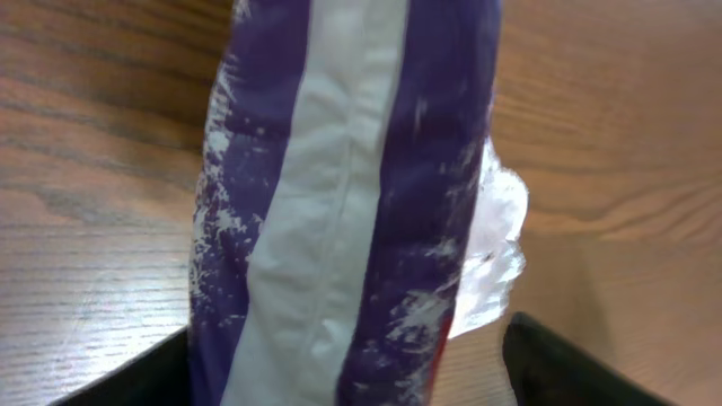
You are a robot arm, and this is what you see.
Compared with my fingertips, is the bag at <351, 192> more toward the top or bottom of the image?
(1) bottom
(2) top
2
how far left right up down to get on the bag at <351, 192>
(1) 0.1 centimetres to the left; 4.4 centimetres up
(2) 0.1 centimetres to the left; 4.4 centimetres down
1
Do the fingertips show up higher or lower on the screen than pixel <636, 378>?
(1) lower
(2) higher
2
